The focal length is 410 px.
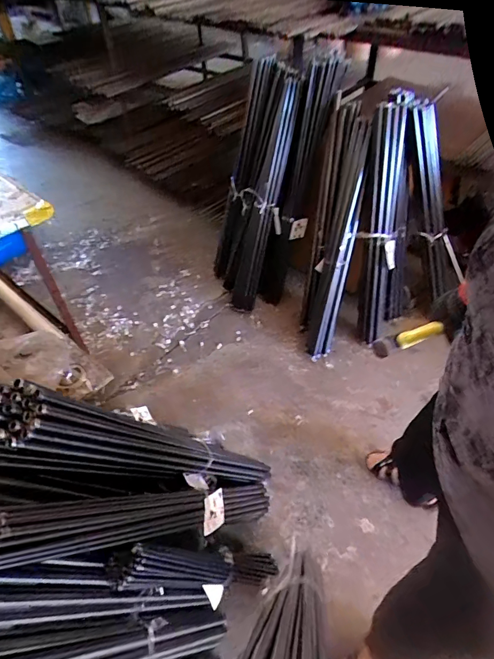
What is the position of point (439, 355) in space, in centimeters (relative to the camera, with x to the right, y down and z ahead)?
(71.0, 9.6, 151.0)

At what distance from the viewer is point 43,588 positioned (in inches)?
22.01

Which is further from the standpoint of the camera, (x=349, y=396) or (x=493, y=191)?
(x=493, y=191)

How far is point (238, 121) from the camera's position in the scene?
79.10 inches

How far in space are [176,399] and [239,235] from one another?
28.77 inches

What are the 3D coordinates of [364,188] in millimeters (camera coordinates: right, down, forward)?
(403, -483, 1400)

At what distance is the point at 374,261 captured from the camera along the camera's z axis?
149.7 cm

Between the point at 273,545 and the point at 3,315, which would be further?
the point at 3,315

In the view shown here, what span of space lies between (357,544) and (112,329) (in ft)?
4.001

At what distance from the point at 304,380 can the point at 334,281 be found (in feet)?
1.269

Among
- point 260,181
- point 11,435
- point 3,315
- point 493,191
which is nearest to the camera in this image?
point 11,435

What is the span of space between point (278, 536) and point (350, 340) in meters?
0.782

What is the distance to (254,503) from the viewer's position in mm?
1175

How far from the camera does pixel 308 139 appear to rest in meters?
1.504

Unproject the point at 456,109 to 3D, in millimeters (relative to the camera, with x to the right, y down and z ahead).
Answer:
(884, -924, 1726)

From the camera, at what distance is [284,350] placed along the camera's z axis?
1642mm

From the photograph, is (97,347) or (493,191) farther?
(493,191)

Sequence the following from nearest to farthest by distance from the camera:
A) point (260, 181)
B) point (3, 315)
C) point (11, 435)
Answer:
1. point (11, 435)
2. point (3, 315)
3. point (260, 181)

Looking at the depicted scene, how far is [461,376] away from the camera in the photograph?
0.358m

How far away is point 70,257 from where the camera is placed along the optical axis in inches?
80.74

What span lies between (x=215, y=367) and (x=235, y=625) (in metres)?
0.837

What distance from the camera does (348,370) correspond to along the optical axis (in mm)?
1559

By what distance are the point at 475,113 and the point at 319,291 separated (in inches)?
41.59
